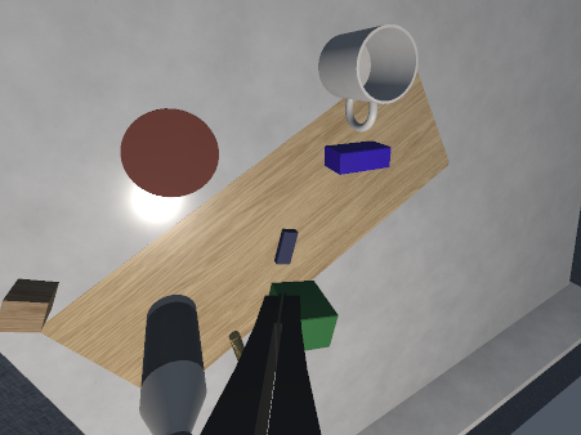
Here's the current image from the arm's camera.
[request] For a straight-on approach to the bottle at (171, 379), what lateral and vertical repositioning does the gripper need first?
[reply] Left 12.0 cm, down 16.9 cm
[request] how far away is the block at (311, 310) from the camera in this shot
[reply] About 41.4 cm
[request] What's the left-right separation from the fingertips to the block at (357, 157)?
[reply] Right 7.1 cm
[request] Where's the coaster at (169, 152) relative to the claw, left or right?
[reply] Left
